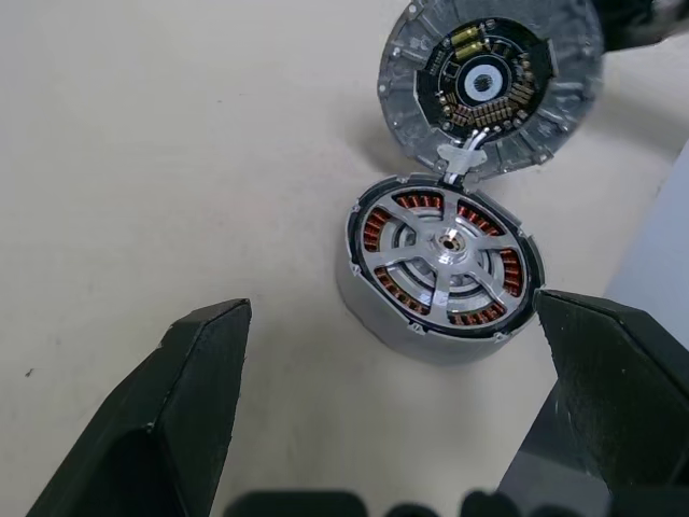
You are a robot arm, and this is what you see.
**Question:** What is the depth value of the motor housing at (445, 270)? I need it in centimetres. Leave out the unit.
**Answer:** 17.2

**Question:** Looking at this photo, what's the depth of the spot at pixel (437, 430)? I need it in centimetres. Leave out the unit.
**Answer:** 15.5

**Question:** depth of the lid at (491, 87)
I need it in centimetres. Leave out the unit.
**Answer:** 18.6

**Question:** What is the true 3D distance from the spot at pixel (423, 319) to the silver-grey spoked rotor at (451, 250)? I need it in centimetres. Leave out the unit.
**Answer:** 3.7

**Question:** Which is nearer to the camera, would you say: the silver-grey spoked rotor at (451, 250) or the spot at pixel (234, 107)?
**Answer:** silver-grey spoked rotor at (451, 250)

